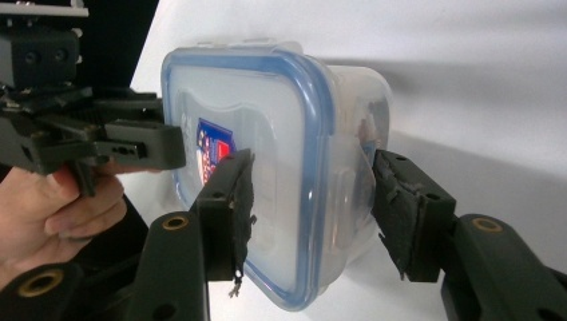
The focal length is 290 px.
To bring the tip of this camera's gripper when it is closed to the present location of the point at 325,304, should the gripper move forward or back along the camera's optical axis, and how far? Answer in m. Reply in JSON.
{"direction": "forward", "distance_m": 0.033}

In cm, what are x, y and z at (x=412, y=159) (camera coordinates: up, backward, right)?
(0.0, -12.9, 5.8)

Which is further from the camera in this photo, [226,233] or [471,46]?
[471,46]

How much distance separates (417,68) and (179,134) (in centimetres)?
12.3

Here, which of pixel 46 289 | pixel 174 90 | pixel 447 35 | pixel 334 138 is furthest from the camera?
pixel 174 90

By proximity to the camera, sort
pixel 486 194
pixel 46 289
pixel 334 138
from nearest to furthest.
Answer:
pixel 46 289 < pixel 334 138 < pixel 486 194

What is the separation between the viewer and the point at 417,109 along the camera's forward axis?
0.132m

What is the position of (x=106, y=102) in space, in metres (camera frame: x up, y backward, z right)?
(0.040, -0.200, -0.122)

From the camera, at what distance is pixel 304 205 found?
3.35 inches

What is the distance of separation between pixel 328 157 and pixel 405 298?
81mm

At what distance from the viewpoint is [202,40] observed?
0.314 meters

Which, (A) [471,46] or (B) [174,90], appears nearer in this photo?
(A) [471,46]

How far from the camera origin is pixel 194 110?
5.75 inches

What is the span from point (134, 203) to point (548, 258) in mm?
386

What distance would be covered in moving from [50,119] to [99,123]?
37mm

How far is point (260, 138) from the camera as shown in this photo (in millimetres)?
96

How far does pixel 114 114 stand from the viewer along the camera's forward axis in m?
0.202

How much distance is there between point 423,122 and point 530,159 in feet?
0.134

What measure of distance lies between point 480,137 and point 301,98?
0.079 m

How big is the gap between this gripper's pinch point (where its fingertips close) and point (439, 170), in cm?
5.7

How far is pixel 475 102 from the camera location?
11.6cm

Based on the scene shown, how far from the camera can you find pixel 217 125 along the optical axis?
0.411 ft

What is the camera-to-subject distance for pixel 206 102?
0.132 m

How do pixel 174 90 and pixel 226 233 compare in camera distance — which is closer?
pixel 226 233

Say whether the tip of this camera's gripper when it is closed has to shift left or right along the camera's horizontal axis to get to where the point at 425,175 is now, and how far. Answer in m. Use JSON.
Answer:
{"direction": "right", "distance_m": 0.031}

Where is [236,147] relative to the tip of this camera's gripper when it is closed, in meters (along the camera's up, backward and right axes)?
(0.011, -0.002, -0.027)

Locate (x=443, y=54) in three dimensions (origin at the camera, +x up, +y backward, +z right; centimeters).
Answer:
(4.7, -12.8, 7.1)
